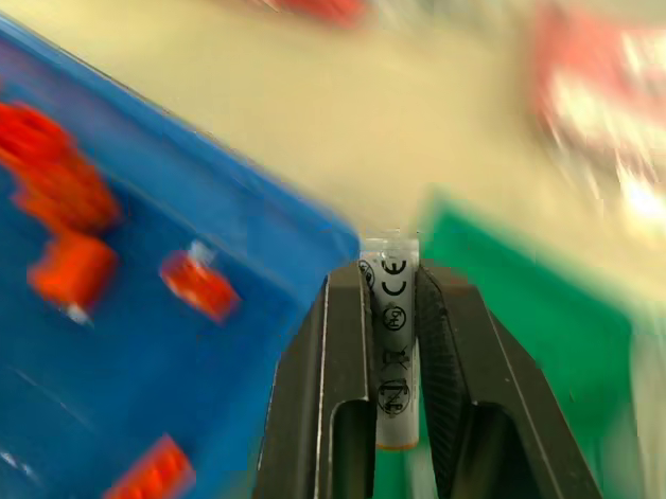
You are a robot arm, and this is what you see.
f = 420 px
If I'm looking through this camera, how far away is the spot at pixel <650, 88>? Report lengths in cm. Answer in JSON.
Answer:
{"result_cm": 33.3}
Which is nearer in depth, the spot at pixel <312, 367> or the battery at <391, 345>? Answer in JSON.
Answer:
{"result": "spot at pixel <312, 367>"}
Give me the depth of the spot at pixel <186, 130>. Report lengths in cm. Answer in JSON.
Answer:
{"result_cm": 19.3}
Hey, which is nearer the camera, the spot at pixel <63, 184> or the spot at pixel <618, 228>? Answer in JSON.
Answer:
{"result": "spot at pixel <63, 184>"}
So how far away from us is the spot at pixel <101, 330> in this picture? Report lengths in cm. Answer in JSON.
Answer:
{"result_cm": 19.5}
